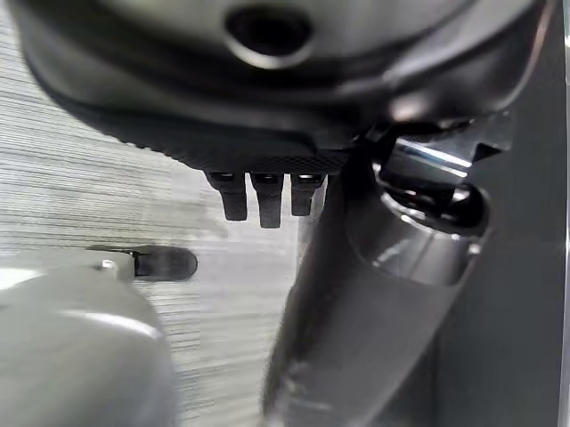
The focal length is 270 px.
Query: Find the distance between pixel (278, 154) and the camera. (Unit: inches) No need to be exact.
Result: I'd estimate 3 inches.
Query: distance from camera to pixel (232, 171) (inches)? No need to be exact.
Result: It's about 4 inches away.
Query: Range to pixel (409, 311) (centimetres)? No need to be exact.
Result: Approximately 7 centimetres.
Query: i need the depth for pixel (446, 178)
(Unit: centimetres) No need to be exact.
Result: About 6 centimetres from the camera.
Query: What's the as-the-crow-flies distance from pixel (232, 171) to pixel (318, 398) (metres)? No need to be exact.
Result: roughly 0.08 metres
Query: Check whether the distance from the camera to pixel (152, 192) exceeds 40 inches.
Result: no
